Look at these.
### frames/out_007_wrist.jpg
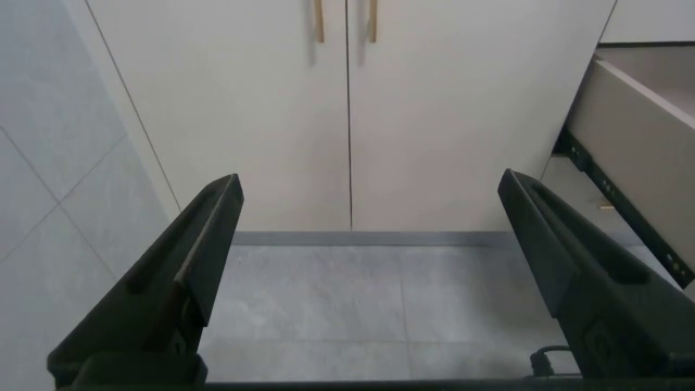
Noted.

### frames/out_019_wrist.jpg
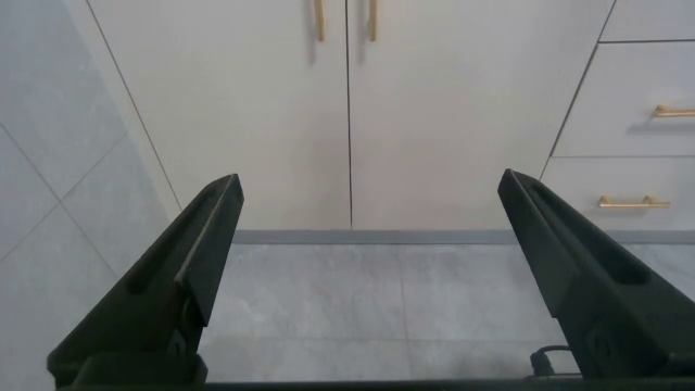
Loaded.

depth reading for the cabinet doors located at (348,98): 64.4 cm
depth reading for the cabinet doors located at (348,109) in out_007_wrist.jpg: 65.7 cm
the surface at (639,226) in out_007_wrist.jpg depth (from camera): 50.8 cm
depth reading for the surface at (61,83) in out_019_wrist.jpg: 54.4 cm
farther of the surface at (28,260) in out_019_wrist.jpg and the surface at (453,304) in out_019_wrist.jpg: the surface at (453,304) in out_019_wrist.jpg
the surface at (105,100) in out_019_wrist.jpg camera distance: 63.4 cm
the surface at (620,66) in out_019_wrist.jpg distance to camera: 59.0 cm
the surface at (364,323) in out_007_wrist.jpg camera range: 83.9 cm
